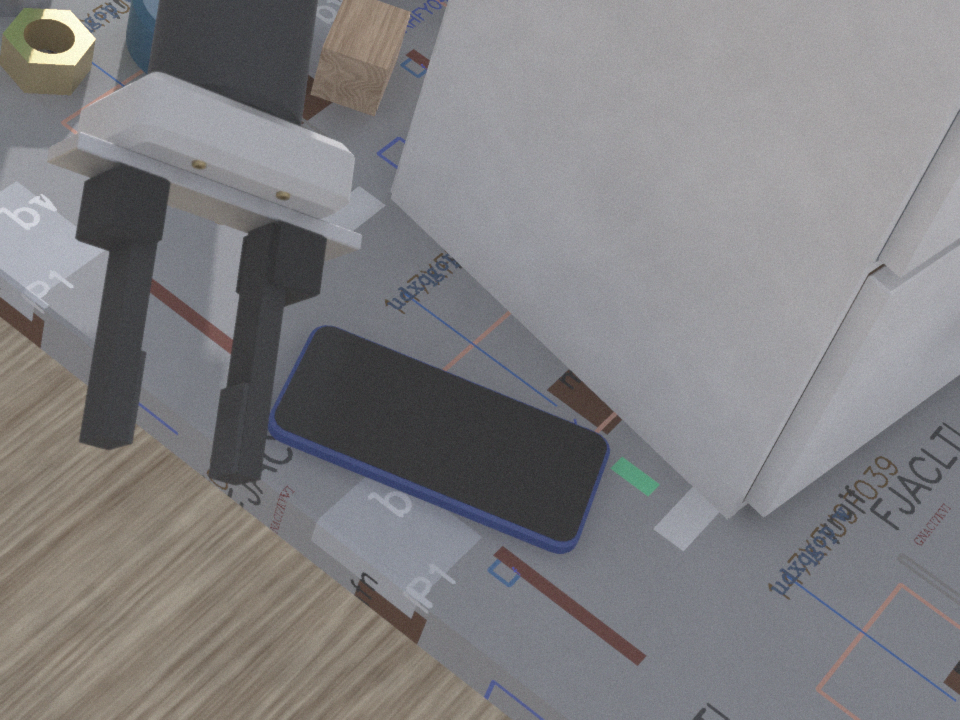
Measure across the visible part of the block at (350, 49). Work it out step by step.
Actual span ≈ 3.6 cm
Edges: (325, 41), (394, 65)
Span in pixels = √((394 − 325)² + (65 − 41)²) = 73 px
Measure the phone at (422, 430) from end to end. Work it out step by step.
Actual span ≈ 14.6 cm
Edges: (288, 376), (592, 499)
Span in pixels = √((592 − 288)² + (499 − 376)²) = 328 px
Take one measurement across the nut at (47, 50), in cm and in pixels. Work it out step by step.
Actual span ≈ 4.3 cm
Edges: (45, 93), (50, 9)
Span in pixels = √((50 − 45)² + (93 − 9)²) = 84 px
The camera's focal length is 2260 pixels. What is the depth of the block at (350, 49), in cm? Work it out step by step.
Distance = focal length × actual span / span in pixels = 2260 × 3.6 / 73 = 111.5 cm
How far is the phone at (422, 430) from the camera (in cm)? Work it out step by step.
Distance = focal length × actual span / span in pixels = 2260 × 14.6 / 328 = 100.6 cm
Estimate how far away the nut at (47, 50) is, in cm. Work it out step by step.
Distance = focal length × actual span / span in pixels = 2260 × 4.3 / 84 = 115.7 cm
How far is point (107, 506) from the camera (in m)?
1.759
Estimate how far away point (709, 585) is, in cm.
99.9
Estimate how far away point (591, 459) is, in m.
1.018
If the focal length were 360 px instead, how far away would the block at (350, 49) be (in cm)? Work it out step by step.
Distance = focal length × actual span / span in pixels = 360 × 3.6 / 73 = 17.8 cm
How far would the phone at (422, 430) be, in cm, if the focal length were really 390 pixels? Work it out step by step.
Distance = focal length × actual span / span in pixels = 390 × 14.6 / 328 = 17.4 cm
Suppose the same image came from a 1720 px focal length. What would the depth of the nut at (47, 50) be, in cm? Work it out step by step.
Distance = focal length × actual span / span in pixels = 1720 × 4.3 / 84 = 88.0 cm
